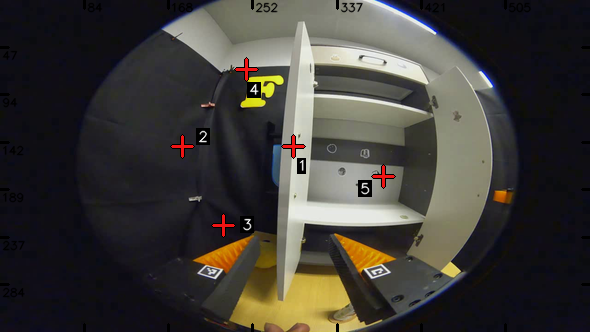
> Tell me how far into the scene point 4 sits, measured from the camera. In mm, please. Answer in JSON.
{"estimate_mm": 904}
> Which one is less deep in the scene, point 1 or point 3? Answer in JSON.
{"estimate": "point 1"}
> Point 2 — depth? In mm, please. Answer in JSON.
{"estimate_mm": 683}
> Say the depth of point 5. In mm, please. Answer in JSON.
{"estimate_mm": 660}
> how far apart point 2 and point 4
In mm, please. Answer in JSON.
{"estimate_mm": 843}
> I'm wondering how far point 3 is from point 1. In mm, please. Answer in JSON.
{"estimate_mm": 1032}
